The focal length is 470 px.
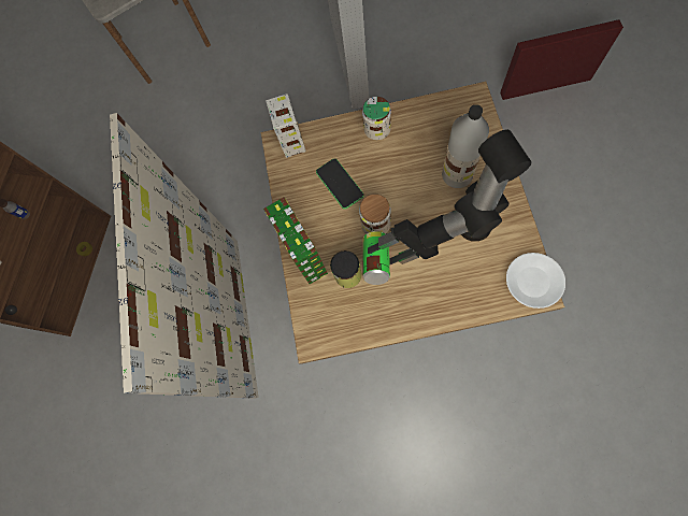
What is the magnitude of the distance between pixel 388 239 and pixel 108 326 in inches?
65.75

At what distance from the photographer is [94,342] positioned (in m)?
2.19

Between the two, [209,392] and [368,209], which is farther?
[209,392]

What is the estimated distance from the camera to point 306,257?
1.11 m

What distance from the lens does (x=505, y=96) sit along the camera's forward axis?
7.628ft

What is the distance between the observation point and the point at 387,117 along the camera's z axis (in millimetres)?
1329

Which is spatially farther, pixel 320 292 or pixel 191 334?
pixel 191 334

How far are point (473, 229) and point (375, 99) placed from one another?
1.777 ft

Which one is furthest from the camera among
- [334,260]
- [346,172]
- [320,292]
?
[346,172]

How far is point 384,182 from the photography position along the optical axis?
4.505 feet

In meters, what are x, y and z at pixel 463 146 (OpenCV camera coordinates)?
(0.287, -0.266, 1.135)

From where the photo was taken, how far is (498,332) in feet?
6.66

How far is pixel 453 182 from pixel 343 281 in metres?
0.42

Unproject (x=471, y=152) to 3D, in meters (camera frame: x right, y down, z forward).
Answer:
(0.310, -0.257, 1.153)

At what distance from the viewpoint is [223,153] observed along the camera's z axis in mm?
2420

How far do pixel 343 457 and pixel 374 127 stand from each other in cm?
133.2

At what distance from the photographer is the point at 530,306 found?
1.21m

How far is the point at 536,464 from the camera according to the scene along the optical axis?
1.87 metres

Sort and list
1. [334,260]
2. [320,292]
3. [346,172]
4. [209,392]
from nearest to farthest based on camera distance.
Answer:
[334,260]
[320,292]
[346,172]
[209,392]

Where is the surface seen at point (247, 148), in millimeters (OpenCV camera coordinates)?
(-490, -555, 2413)

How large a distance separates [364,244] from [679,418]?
5.225 ft

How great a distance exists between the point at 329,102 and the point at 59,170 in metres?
1.46

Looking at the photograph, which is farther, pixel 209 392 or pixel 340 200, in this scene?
pixel 209 392
